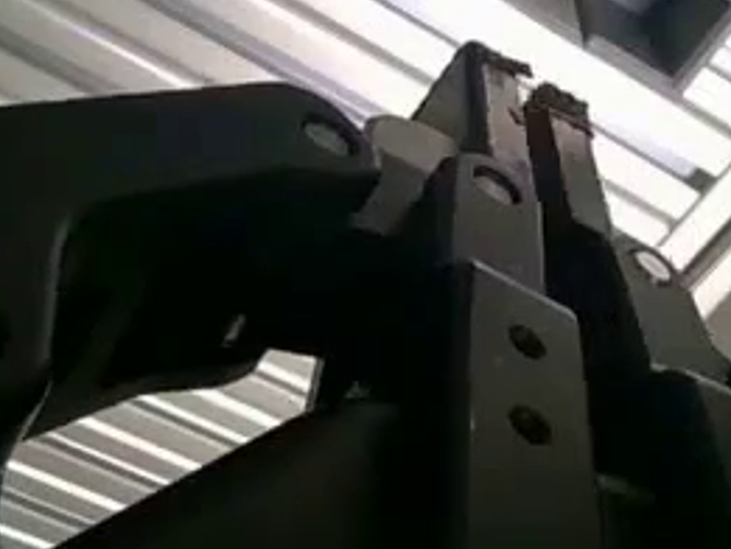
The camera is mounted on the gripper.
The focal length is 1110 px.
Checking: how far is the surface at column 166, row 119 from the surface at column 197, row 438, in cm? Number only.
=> 37.5
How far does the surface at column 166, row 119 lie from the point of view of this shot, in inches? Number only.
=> 3.9
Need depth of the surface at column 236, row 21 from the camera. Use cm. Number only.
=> 34.8
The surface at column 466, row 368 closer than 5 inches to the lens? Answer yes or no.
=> yes
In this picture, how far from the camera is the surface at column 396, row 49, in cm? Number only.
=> 35.1
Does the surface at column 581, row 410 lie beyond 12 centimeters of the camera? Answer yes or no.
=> no
